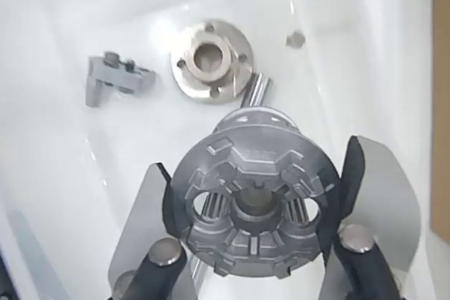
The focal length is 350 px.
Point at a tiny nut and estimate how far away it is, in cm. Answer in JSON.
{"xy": [292, 41], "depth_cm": 24.5}
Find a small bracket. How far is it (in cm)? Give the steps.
Location: (116, 78)
Opposite edges: (85, 84), (143, 68)
Size in pixels = sqrt((143 - 85)**2 + (84 - 68)**2) = 60 px
True size ~ 4.0 cm
Distance = focal length * true size / size in pixels = 350 * 4.0 / 60 = 23.3 cm
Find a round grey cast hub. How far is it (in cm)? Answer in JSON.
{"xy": [253, 200], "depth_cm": 12.2}
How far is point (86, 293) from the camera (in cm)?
26.1
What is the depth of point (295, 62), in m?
0.247
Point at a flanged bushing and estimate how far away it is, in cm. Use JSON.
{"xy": [213, 61], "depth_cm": 23.7}
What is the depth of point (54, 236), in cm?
25.5
